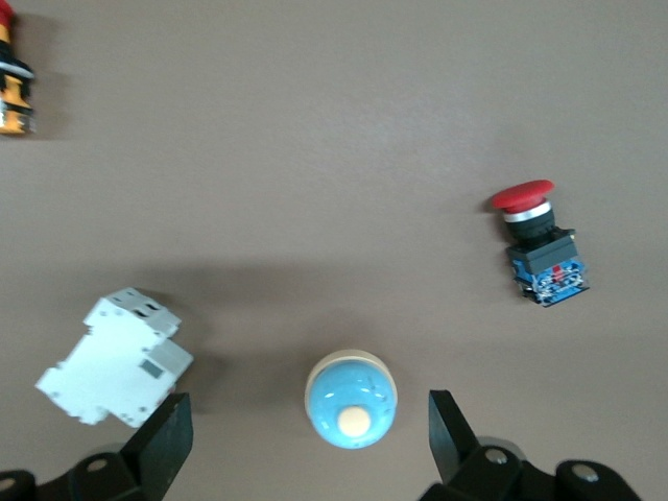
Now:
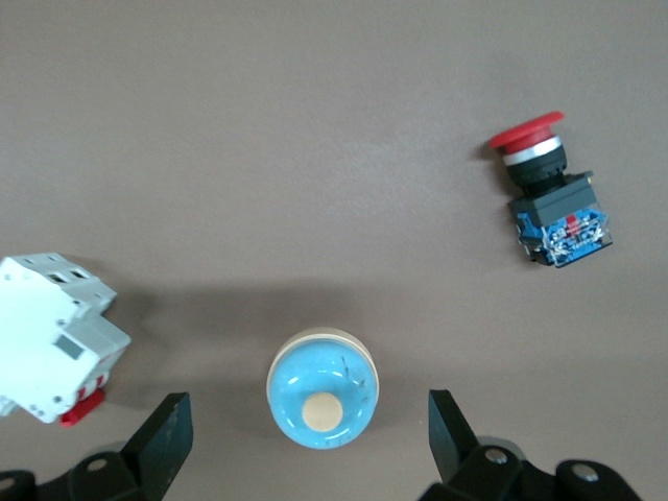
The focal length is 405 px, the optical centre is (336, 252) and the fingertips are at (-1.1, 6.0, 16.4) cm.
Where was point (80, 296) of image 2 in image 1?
[159, 328]
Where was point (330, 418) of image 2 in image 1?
[360, 425]
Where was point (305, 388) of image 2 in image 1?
[340, 402]
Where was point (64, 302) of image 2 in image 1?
[148, 333]
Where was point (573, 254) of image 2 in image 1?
[557, 296]
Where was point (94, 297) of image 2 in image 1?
[167, 327]
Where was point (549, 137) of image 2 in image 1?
[541, 202]
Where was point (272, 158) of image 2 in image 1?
[310, 206]
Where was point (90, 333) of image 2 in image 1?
[166, 357]
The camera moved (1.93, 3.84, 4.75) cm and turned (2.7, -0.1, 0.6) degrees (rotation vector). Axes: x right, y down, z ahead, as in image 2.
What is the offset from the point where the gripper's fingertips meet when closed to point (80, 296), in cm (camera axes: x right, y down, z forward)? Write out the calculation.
Same point in image 1: (159, 328)
Lens distortion: small
Without the rotation = (159, 328) rotated by (-2.7, 0.1, -0.6) degrees = (159, 350)
Shift in x = 159 - 80 = 79 px
Pixels from centre = 159 - 336 = -177 px
Depth = (focal length × move right - pixels from centre × move ahead) / shift = (405 × 1.93 - (-177) × 4.75) / 79 = (781.65 - (-840.75)) / 79 = 1622.4 / 79 = 20.5 cm
Right of the camera ≈ -13.1 cm
Down from the camera ≈ 2.3 cm
From the fingertips = (right, down, depth) - fingertips = (-13.1, 2.3, 20.5) - (-1.1, 6.0, 16.4) = (-12.0, -3.7, 4.1) cm
Between the fingers? no
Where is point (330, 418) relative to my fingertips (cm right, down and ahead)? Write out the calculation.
Same point in image 1: (360, 425)
Lens distortion: small
Without the rotation = (360, 425) rotated by (-2.7, 0.1, -0.6) degrees = (363, 448)
Shift in x = 363 - 330 = 33 px
Pixels from centre = 363 - 336 = 27 px
Depth = (focal length × move right - pixels from centre × move ahead) / shift = (405 × 1.93 - 27 × 4.75) / 33 = (781.65 - 128.25) / 33 = 653.4 / 33 = 19.8 cm
Right of the camera = (x - centre x) × depth / focal length = (330 - 336) × 19.8 / 405 = -0.3 cm
Down from the camera = (y - centre y) × depth / focal length = (418 - 252) × 19.8 / 405 = 8.1 cm
From the fingertips = (right, down, depth) - fingertips = (-0.3, 8.1, 19.8) - (-1.1, 6.0, 16.4) = (0.8, 2.1, 3.4) cm
Between the fingers? no
